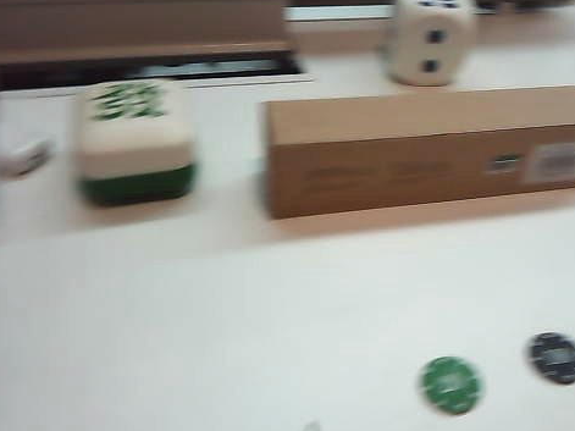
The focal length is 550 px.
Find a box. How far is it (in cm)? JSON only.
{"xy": [363, 153], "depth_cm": 41.9}
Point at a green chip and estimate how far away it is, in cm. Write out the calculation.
Location: (449, 380)
Edge pixels: (421, 385), (480, 385)
Span in pixels = 480 − 421 = 59 px
Real span ≈ 3.7 cm
Distance from the camera = focal length × real span / span in pixels = 550 × 3.7 / 59 = 34.5 cm
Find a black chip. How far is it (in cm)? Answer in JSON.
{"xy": [556, 355], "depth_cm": 36.6}
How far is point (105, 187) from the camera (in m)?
0.41
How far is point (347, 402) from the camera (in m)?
0.33
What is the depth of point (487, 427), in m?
0.33
